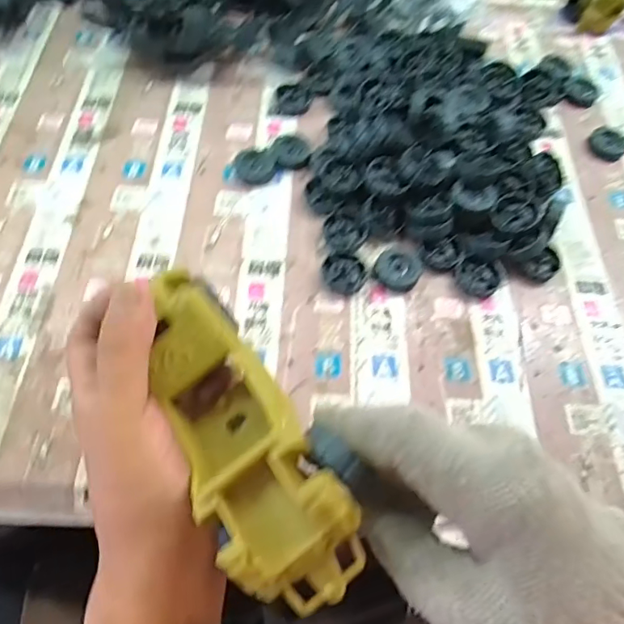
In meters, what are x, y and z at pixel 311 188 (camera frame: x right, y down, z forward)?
(0.000, -0.113, 0.456)

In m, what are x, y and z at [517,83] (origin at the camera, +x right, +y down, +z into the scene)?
(0.217, -0.241, 0.527)

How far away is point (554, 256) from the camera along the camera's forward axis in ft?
1.449

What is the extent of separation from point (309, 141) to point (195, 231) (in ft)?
0.477

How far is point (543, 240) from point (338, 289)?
0.589 ft

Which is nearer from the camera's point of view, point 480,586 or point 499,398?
point 480,586

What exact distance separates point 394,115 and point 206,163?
0.192 metres

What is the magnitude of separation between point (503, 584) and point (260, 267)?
0.303m

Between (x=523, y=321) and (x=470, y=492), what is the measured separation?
265 mm

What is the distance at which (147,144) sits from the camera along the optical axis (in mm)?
494

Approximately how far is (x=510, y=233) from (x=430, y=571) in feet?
1.015

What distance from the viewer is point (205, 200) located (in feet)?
1.516

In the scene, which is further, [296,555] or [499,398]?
[499,398]

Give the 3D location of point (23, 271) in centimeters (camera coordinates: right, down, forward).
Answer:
(-24.5, -3.4, 42.3)

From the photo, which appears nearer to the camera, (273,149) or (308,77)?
(273,149)

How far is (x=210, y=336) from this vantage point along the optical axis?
0.803 feet

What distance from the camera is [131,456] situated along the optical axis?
21.2 cm

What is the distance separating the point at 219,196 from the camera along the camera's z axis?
0.465m

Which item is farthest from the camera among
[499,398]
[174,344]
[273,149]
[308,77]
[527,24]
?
[527,24]

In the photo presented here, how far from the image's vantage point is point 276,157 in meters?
0.472

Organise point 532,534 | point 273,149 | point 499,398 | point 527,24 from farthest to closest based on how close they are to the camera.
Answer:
1. point 527,24
2. point 273,149
3. point 499,398
4. point 532,534

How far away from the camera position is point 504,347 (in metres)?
0.412

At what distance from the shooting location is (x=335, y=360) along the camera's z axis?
0.395 m
